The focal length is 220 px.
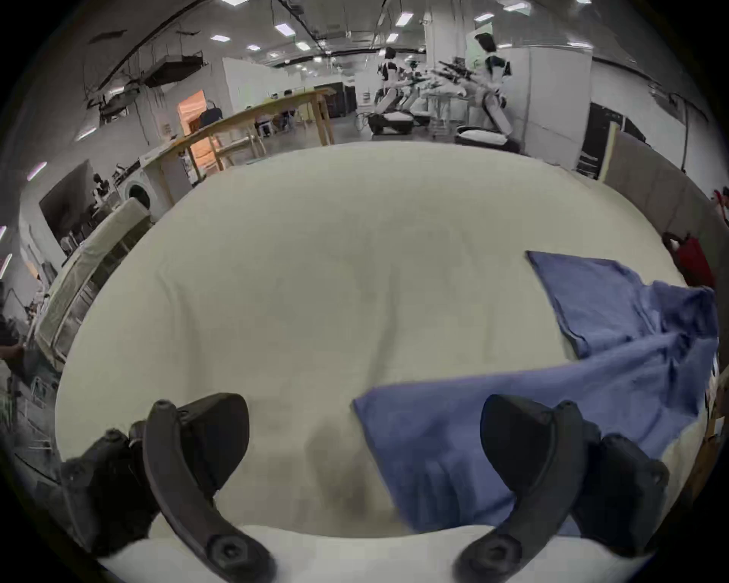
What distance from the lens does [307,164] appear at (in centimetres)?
52.9

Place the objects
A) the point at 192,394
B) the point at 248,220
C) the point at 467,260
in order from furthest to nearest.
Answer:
1. the point at 248,220
2. the point at 467,260
3. the point at 192,394

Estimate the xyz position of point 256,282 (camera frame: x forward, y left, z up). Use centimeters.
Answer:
(22.3, 12.1, 1.1)

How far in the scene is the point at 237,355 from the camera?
16.3cm

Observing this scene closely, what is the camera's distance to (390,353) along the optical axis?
0.157 m

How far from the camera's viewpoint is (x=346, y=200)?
33.5 cm

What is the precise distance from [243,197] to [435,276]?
1.517 ft

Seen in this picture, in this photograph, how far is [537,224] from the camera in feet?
0.863

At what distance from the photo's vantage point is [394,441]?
0.113m

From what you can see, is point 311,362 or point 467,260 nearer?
point 311,362

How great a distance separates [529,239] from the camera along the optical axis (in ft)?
0.782

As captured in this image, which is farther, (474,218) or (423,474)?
(474,218)

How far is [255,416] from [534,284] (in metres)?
0.287

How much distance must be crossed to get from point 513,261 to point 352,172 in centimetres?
37.6

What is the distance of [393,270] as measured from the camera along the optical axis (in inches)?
8.49

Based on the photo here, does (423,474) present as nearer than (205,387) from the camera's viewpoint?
Yes

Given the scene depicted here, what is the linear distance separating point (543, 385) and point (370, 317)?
0.155m

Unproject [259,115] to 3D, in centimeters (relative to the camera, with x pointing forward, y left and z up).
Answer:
(104.6, 72.7, 122.3)

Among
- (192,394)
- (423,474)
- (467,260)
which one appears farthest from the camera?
(467,260)

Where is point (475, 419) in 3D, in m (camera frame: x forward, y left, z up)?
(0.114, -0.072, -0.084)

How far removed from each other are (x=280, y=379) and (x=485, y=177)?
1.752 ft

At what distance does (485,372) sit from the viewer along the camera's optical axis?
13.6cm

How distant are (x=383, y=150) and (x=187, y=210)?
629 millimetres
